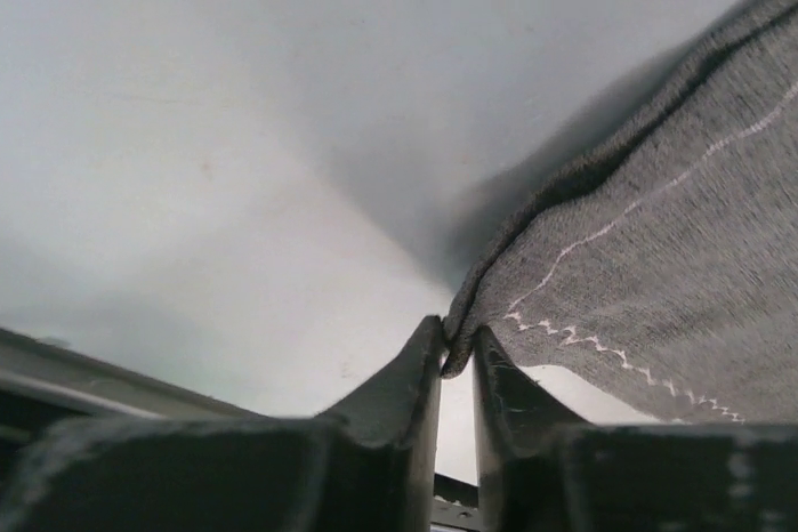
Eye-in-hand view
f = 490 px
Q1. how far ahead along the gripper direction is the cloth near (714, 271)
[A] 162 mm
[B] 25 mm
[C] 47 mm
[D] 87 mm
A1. B

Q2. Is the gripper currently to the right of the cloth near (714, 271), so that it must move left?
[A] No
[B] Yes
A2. A

